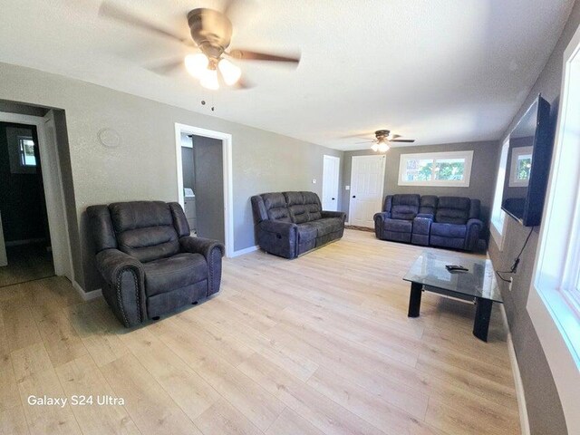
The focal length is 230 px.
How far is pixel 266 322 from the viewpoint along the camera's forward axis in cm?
220

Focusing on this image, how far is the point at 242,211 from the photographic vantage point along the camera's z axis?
13.7ft

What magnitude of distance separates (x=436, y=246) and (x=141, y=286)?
5.18m

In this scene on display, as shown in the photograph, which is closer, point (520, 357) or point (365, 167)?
point (520, 357)

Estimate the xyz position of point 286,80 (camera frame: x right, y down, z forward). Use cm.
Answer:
(-3, -131, 223)

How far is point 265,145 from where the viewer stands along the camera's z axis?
445 cm

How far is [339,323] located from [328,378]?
0.66 meters

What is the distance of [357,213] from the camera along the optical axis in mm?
7000

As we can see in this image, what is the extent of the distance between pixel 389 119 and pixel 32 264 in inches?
222

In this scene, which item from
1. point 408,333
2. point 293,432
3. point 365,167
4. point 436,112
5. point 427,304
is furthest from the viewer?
point 365,167

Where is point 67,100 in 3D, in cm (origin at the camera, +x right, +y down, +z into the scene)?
(-214, -113, 226)

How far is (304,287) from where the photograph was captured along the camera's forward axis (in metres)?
2.92

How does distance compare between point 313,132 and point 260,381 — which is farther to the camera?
point 313,132

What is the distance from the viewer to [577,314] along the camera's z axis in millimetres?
1033

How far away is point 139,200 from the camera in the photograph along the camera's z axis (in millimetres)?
2773

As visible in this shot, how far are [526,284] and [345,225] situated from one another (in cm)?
551

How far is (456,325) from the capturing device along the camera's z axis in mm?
2170

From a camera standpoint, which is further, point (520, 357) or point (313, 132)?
point (313, 132)

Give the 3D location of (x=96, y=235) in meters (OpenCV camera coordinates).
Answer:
(-1.91, 0.17, 2.32)

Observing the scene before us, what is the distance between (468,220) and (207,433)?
5.64 meters

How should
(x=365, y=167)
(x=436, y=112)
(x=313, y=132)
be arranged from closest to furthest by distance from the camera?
(x=436, y=112) < (x=313, y=132) < (x=365, y=167)

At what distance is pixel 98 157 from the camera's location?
2482 millimetres

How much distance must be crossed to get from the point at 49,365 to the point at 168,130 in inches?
101
